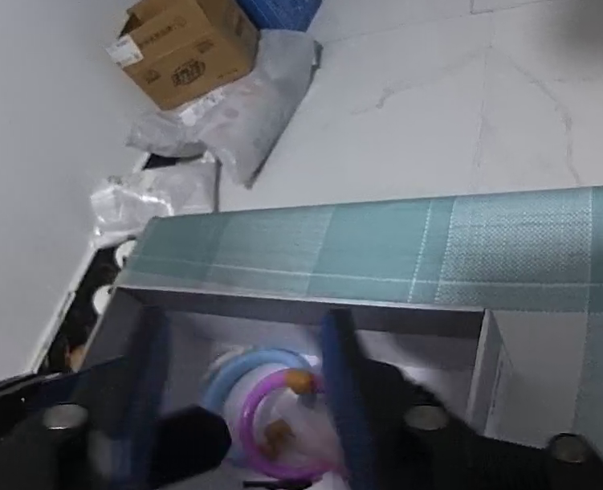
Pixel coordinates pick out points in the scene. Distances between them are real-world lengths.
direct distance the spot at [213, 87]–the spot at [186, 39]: 13 cm
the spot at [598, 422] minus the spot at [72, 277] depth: -86 cm
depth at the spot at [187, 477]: 12 cm
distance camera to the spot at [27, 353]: 93 cm
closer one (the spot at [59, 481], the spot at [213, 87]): the spot at [59, 481]
